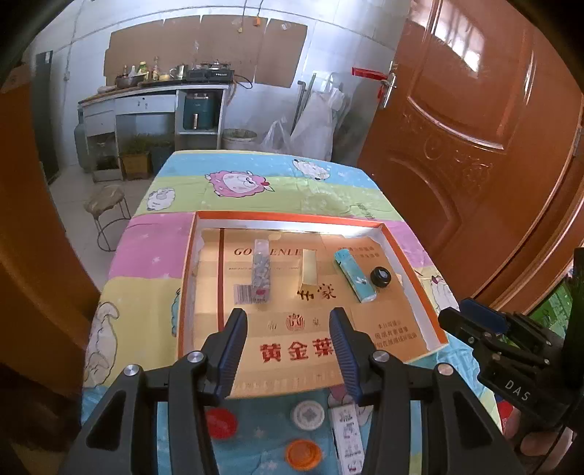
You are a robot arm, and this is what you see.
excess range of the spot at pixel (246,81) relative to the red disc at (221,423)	126 cm
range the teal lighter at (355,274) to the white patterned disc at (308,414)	18 cm
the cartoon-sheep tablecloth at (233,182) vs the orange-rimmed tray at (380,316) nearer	The orange-rimmed tray
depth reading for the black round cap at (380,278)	29 cm
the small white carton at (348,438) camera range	15 cm
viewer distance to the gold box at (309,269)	26 cm
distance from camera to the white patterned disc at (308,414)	16 cm
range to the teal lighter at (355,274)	28 cm
